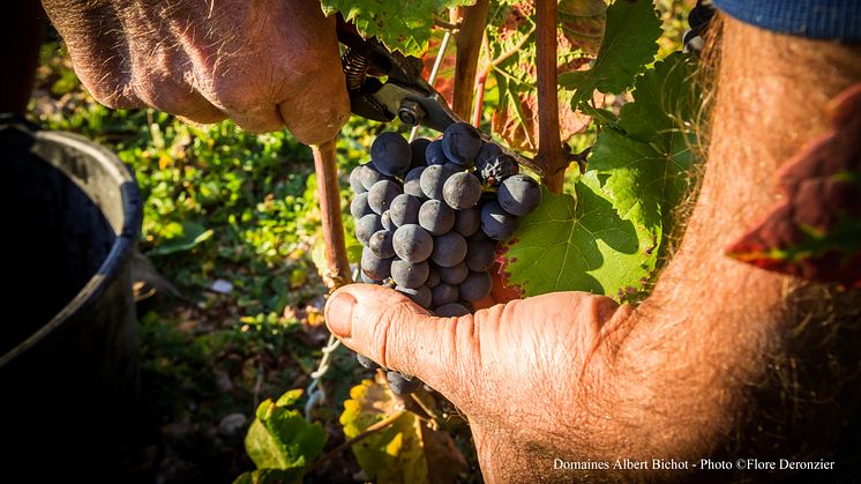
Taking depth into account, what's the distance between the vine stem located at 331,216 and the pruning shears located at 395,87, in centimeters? approx. 6.3 centimeters
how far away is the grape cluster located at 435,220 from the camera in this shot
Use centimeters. approx. 35.0 centimeters
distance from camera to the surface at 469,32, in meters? approx. 0.387 meters
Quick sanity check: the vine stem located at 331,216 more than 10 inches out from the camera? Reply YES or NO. YES
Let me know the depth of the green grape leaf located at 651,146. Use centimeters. approx. 35.7 centimeters
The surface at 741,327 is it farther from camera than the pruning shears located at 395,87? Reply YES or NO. NO
